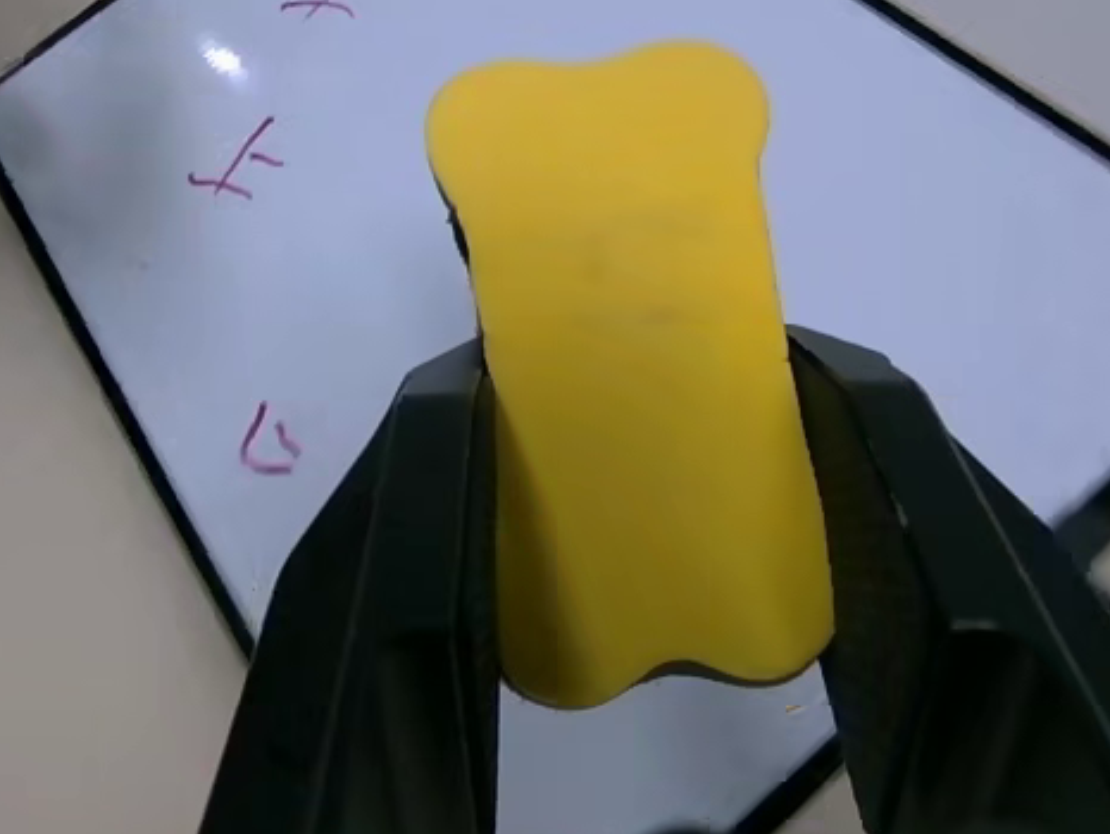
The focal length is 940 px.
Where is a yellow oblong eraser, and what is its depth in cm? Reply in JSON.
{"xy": [660, 546], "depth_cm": 8.4}
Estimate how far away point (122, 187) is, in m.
0.243
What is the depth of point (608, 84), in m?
0.102
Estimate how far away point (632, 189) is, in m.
0.097
